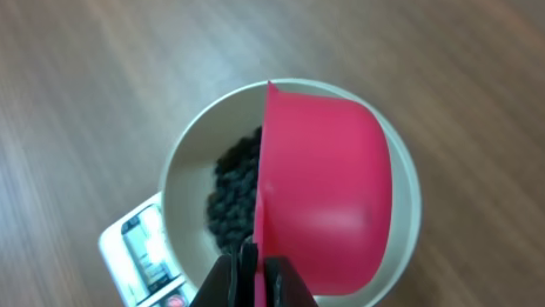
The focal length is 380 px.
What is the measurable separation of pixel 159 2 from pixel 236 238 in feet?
1.02

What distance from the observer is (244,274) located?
0.290 feet

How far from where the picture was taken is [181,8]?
438 millimetres

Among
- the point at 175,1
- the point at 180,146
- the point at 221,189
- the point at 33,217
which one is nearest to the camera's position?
the point at 180,146

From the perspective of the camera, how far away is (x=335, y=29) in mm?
412

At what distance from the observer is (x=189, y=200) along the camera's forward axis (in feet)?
0.93

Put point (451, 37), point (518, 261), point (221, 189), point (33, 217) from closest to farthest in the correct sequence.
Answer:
point (221, 189), point (518, 261), point (33, 217), point (451, 37)

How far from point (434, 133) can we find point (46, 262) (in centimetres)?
38.4

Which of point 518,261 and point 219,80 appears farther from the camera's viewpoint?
point 219,80

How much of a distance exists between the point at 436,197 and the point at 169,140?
25.7cm

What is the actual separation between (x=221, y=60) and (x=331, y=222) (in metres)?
0.32

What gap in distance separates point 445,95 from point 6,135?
461 millimetres

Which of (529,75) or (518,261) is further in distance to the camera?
(529,75)

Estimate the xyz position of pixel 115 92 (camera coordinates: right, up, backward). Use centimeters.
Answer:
(-17.2, 6.7, -40.6)

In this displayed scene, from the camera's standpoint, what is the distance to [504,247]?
329 mm

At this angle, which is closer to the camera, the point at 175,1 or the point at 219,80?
the point at 219,80

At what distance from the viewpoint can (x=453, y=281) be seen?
0.32 m

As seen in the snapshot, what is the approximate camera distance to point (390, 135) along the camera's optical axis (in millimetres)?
261

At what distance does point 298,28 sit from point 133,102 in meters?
0.20

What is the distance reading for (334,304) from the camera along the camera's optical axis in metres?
0.25

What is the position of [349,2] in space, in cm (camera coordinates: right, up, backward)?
(8.6, 16.9, -42.3)

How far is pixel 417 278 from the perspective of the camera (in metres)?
0.33

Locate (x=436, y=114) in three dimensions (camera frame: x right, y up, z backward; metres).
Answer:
(0.157, 0.038, -0.372)
